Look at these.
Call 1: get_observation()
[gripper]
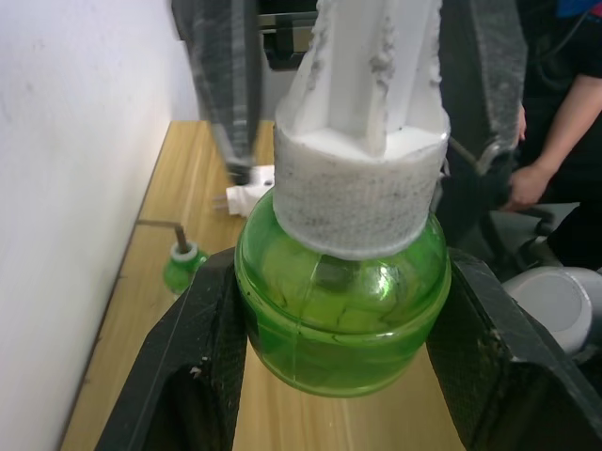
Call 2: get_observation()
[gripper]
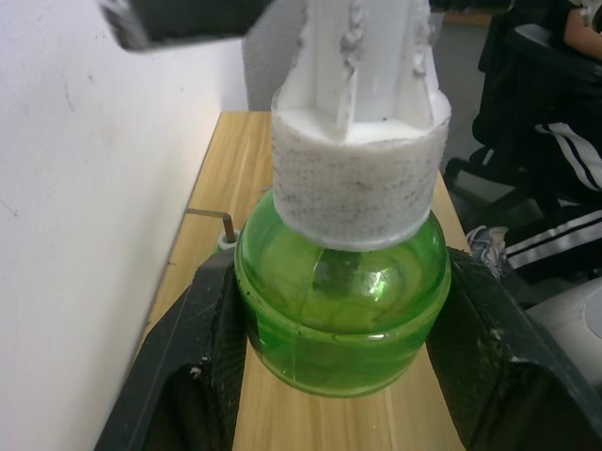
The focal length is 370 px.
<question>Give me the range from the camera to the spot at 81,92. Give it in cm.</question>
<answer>22.0 centimeters</answer>
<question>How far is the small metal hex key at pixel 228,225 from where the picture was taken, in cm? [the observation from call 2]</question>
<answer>29.6 centimeters</answer>
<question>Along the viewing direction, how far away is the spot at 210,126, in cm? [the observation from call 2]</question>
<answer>50.5 centimeters</answer>
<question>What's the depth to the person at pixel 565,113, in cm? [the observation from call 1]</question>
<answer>86.5 centimeters</answer>
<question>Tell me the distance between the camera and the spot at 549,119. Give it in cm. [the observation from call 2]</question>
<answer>84.9 centimeters</answer>
